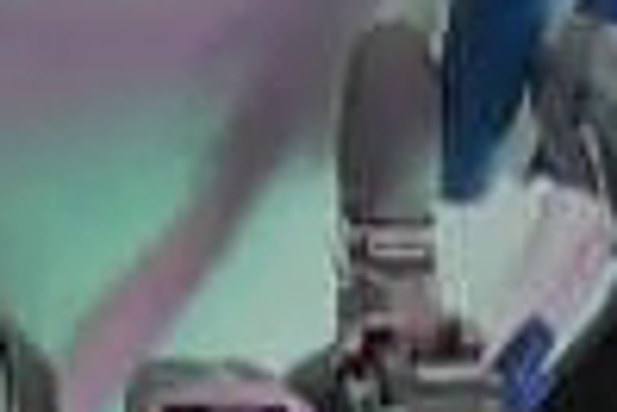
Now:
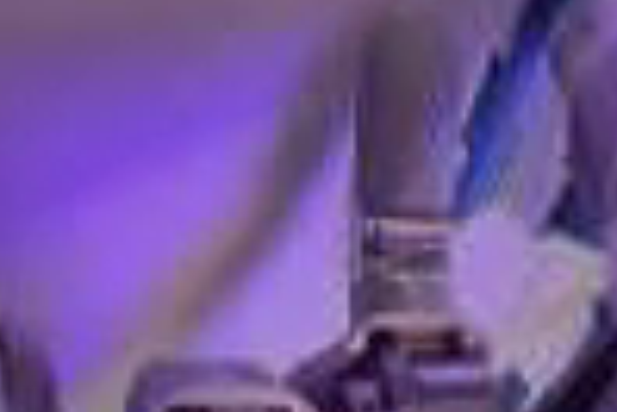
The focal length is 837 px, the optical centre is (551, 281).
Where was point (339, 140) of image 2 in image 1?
[314, 130]
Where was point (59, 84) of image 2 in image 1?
out of view
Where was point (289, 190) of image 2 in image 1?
[253, 168]
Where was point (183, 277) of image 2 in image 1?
[148, 266]
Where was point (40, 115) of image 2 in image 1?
out of view
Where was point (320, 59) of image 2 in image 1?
[269, 34]
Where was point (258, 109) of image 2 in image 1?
[206, 92]
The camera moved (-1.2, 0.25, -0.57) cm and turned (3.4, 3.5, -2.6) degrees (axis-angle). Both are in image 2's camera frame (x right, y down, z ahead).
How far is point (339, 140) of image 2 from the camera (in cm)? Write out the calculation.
Same point in image 1: (314, 130)
Lens distortion: too large to triangulate
Depth by eye: about 13.3 cm
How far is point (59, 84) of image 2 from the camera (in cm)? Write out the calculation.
Same point in image 1: out of view, so can't triangulate
Depth by eye: about 7.8 cm
